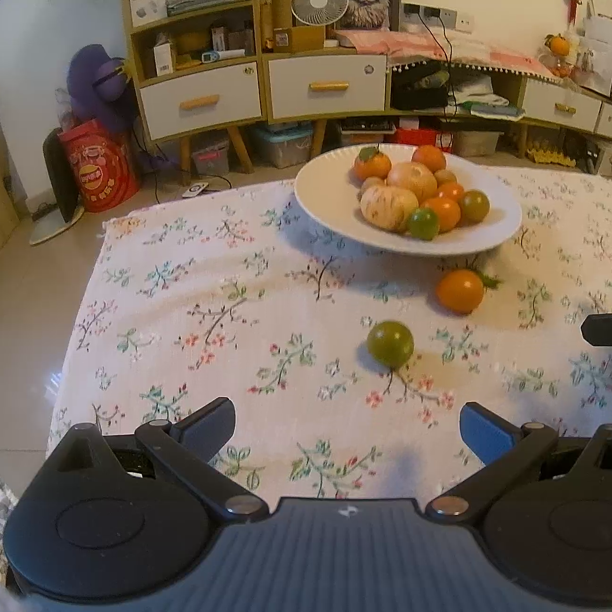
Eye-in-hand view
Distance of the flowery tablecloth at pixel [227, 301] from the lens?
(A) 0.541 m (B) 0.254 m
B
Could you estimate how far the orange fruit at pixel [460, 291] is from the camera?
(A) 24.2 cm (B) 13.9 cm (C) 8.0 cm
A
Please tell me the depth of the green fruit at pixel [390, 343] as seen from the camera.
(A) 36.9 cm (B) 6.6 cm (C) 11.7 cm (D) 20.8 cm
D
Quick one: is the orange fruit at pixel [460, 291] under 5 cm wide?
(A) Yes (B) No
A
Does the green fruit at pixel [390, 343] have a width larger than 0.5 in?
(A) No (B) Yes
B
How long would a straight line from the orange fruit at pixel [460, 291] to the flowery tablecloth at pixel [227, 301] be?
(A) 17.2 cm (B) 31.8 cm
A
